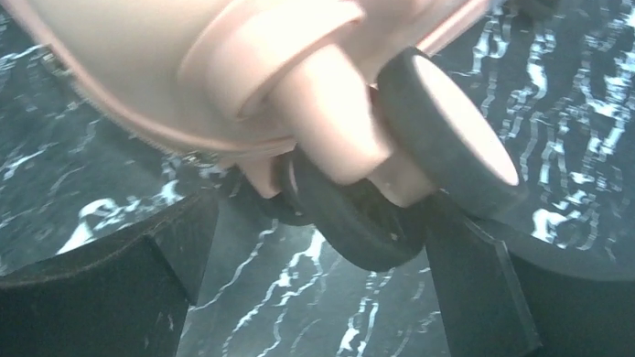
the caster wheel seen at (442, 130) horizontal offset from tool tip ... right: 33mm
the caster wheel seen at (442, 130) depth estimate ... 102mm
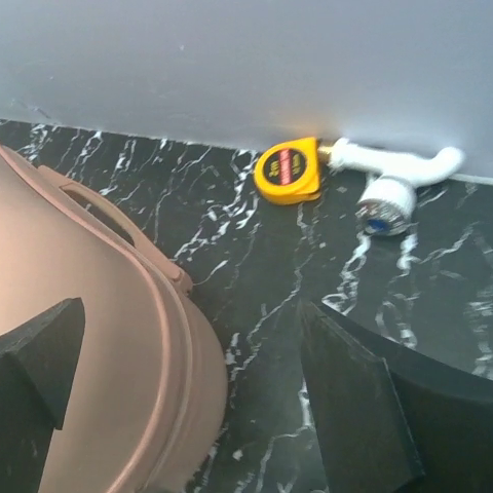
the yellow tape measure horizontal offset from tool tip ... right: 88mm
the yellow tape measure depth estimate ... 391mm
